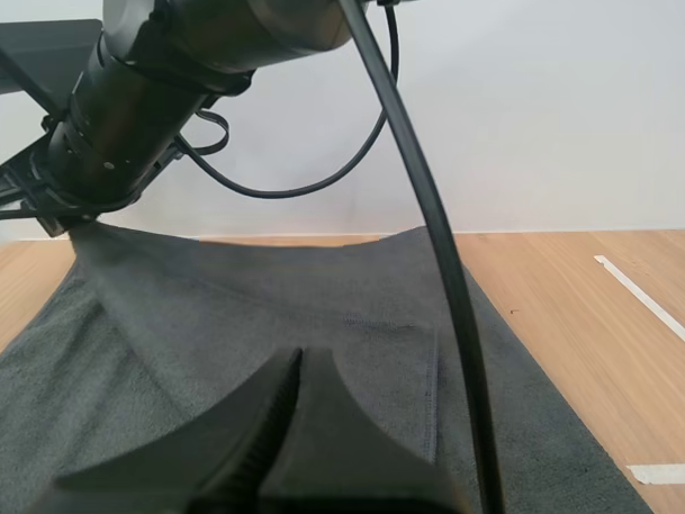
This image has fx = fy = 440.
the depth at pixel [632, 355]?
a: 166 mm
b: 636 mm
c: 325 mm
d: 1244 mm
c: 325 mm
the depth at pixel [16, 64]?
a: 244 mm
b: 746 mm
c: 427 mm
a: 244 mm
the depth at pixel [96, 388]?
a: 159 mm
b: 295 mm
b: 295 mm
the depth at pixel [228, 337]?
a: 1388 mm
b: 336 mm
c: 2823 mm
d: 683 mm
b: 336 mm
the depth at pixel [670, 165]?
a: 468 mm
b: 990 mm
a: 468 mm
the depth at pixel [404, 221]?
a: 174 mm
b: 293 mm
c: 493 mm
c: 493 mm
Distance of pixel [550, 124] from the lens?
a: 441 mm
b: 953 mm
a: 441 mm
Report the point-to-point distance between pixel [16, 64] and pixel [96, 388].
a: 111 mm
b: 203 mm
b: 203 mm
